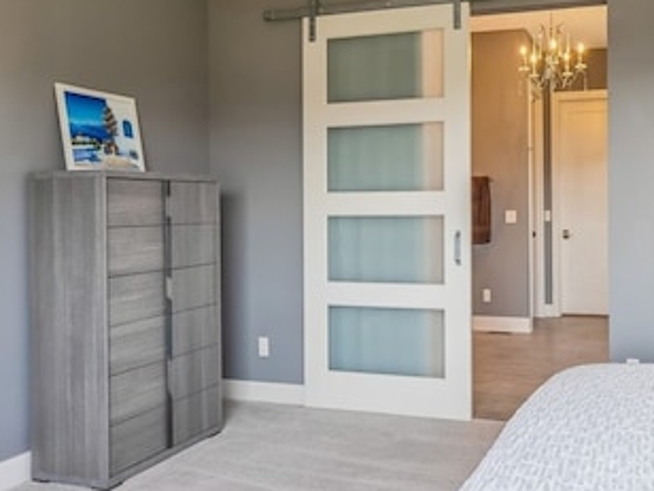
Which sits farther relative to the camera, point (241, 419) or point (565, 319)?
point (565, 319)

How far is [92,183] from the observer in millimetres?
3047

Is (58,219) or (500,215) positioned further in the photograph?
(500,215)

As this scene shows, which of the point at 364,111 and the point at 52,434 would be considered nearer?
the point at 52,434

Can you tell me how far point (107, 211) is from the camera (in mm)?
3045

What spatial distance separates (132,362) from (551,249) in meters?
5.06

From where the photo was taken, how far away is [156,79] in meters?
3.96

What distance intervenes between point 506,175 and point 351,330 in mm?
3075

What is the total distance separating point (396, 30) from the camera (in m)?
3.76

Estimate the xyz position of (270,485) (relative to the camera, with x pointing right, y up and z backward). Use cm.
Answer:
(-22, -103, -294)

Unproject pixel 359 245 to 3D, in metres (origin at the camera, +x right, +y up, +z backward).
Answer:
(0.22, 0.00, -3.98)

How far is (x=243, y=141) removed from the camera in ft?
14.0

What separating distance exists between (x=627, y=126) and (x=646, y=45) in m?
0.42

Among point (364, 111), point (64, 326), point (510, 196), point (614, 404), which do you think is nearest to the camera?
point (614, 404)

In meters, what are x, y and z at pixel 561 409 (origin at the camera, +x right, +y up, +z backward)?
(0.62, -0.43, -1.64)

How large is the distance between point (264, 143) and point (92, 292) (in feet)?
5.09

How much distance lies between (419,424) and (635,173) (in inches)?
71.1

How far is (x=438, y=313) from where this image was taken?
12.3ft

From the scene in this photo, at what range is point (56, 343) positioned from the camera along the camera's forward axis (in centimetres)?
315

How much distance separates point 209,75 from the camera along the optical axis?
4.37 metres

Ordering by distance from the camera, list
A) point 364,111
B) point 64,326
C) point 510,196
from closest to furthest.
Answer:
point 64,326, point 364,111, point 510,196

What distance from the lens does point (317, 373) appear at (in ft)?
13.3

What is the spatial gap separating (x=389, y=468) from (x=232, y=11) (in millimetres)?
2924
